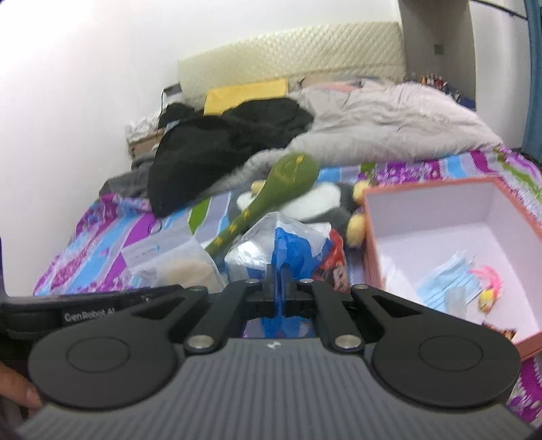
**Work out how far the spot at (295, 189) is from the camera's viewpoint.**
About 48.4cm.

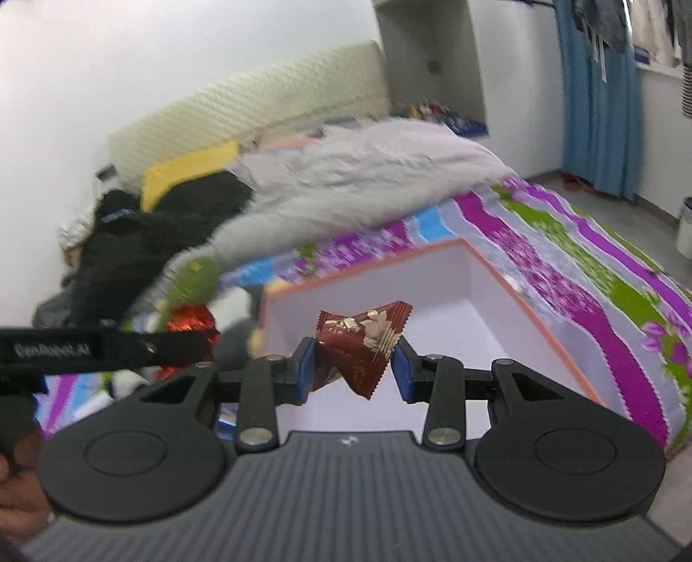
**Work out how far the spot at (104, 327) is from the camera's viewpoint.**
About 10.0cm.

